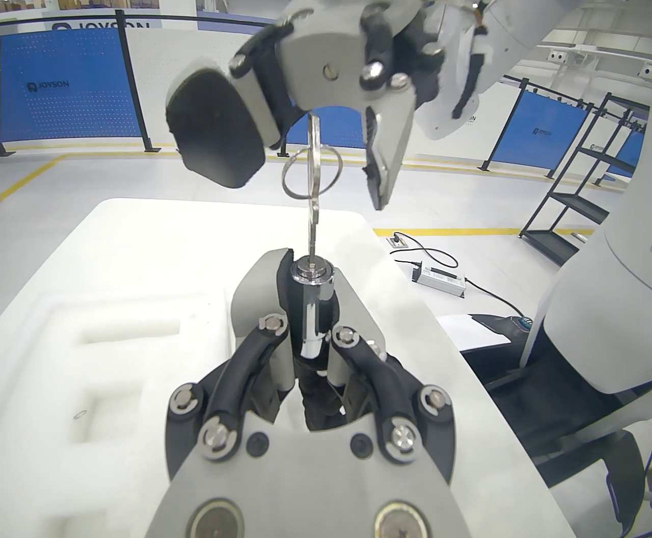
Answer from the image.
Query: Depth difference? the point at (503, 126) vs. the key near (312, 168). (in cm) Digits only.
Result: 304.9
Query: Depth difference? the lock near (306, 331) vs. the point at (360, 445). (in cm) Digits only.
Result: 4.5
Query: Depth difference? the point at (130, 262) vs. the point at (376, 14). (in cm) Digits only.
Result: 27.8
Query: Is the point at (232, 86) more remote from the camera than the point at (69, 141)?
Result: no
